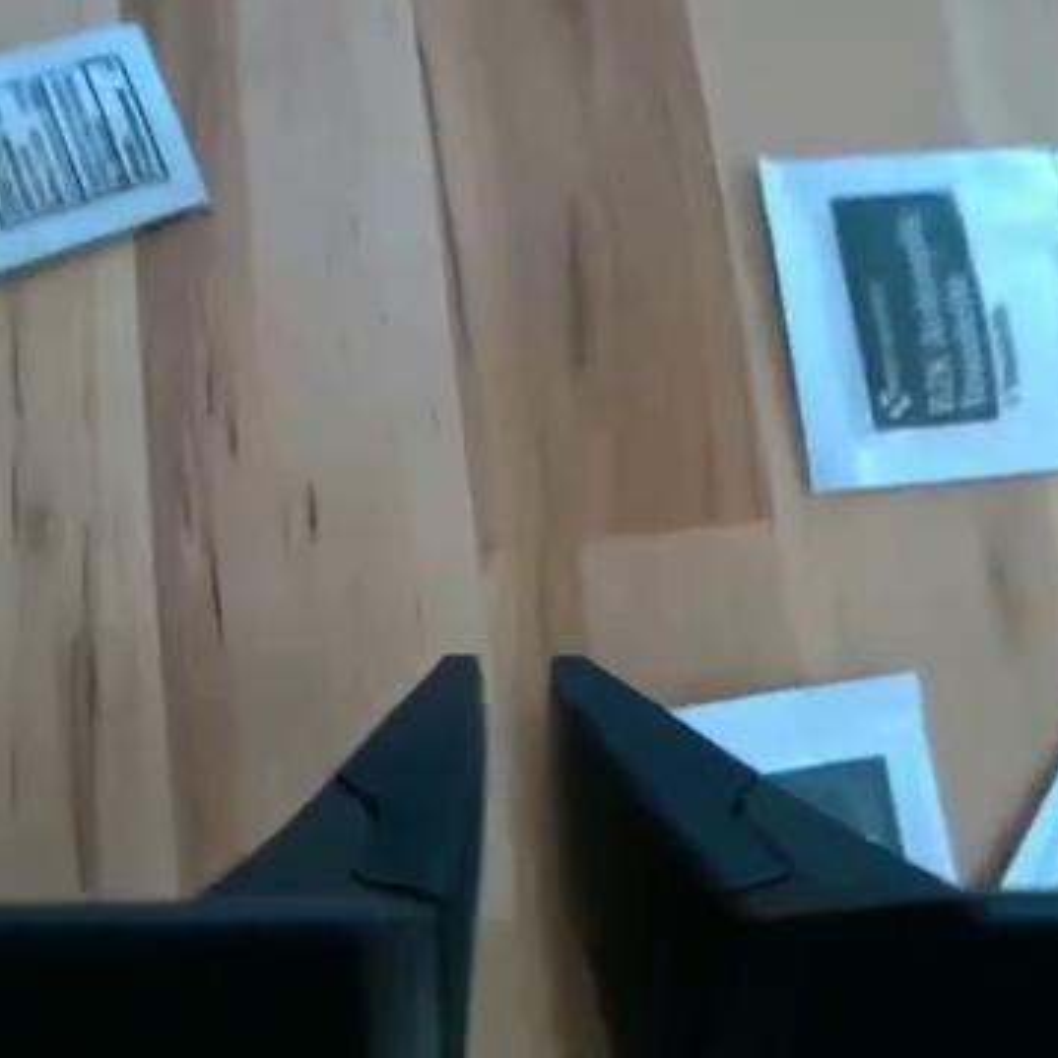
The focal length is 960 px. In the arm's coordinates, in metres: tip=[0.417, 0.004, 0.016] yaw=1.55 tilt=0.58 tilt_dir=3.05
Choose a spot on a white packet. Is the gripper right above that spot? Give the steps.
White packet: at (7, 161)
Spot straight below the gripper: (491, 701)
Offset right in the image ≈ -0.070 m
Offset up in the image ≈ 0.076 m
Image right, in the arm's axes = (cos(yaw), sin(yaw)) = (cos(1.55), sin(1.55)) = (0.021, 1.000)
Image up, in the arm's axes = (-sin(yaw), cos(yaw)) = (-1.000, 0.021)
Move = offset right · image right + offset up · image up = -0.070 · (0.021, 1.000) + 0.076 · (-1.000, 0.021) = (-0.077, -0.068) m
Goal = tip + move = (0.417, 0.004) + (-0.077, -0.068) = (0.340, -0.064) m
Distance to move = √((-0.077)² + (-0.068)²) = 0.103 m
Lined up (within 0.02 m)? 0.103 ≥ 0.02, so no
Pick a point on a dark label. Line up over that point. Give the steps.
Dark label: at (920, 314)
Spot straight below the gripper: (491, 701)
Offset right in the image ≈ 0.067 m
Offset up in the image ≈ 0.058 m
Image right, in the arm's axes = (cos(yaw), sin(yaw)) = (cos(1.55), sin(1.55)) = (0.021, 1.000)
Image up, in the arm's axes = (-sin(yaw), cos(yaw)) = (-1.000, 0.021)
Move = offset right · image right + offset up · image up = 0.067 · (0.021, 1.000) + 0.058 · (-1.000, 0.021) = (-0.057, 0.068) m
Goal = tip + move = (0.417, 0.004) + (-0.057, 0.068) = (0.360, 0.072) m
Distance to move = √((-0.057)² + 0.068²) = 0.089 m
Lined up already (within 0.02 m)? 0.089 ≥ 0.02, so no
